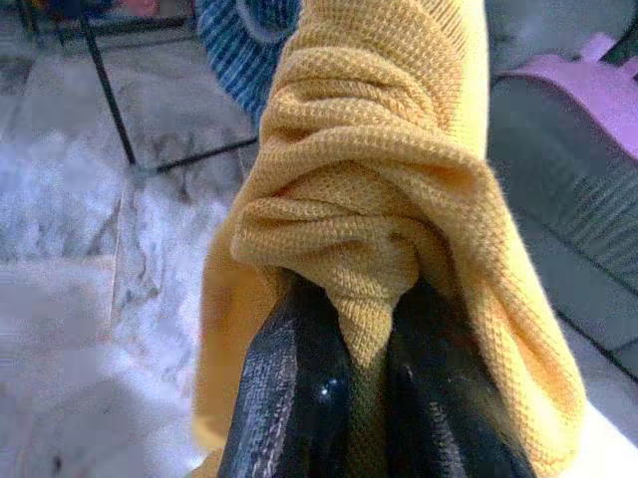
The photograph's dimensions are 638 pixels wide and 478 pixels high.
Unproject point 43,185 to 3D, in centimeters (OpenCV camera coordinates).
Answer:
(-64.7, -12.5, 93.2)

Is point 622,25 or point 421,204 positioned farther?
point 622,25

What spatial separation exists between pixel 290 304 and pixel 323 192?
0.019m

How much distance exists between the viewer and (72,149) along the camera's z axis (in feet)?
3.339

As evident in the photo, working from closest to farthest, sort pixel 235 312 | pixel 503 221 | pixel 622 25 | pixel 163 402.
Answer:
pixel 503 221, pixel 235 312, pixel 163 402, pixel 622 25

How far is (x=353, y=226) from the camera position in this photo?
0.210 feet

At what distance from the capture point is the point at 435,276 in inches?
2.81

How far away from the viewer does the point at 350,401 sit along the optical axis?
6.2 cm

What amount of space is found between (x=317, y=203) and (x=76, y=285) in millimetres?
895

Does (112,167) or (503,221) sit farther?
(112,167)

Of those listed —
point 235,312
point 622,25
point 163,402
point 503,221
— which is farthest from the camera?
point 622,25

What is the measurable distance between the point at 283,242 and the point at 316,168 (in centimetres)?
1.4

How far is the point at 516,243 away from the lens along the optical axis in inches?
2.47

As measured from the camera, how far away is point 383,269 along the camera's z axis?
66mm

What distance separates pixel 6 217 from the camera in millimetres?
864

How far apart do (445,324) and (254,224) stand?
0.123 ft

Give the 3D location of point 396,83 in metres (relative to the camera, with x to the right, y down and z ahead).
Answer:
(0.012, -0.026, 0.066)

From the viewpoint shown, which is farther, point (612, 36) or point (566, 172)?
point (612, 36)

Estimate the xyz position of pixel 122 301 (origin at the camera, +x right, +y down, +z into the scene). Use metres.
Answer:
(-0.398, 0.125, 0.802)

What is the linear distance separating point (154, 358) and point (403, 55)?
79.4 centimetres

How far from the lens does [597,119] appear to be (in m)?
0.704

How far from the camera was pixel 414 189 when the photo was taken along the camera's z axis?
6.1cm
